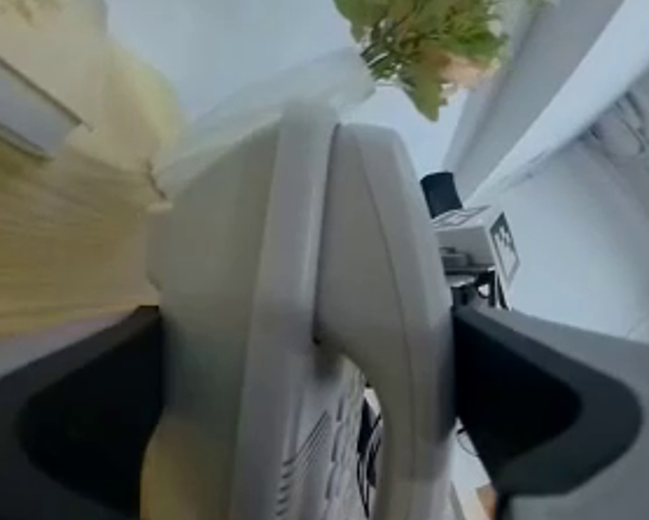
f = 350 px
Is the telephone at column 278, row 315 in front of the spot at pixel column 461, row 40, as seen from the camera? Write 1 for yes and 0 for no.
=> 1
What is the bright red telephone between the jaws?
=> The telephone between the jaws is white or light grey, not bright red.
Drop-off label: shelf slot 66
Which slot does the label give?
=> The label gives shelf slot 66.
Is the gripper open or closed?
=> The gripper is open, with its jaws apart on either side of the telephone.
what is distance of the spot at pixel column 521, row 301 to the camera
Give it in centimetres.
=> 311.6 centimetres
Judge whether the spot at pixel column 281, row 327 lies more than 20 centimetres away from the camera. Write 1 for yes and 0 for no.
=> 0
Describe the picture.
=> A pale corded-style telephone with its handset in place sits between two black gripper jaws, with green leaves above, a yellowish surface to the left and a white box with a black-and-white pattern to the right.
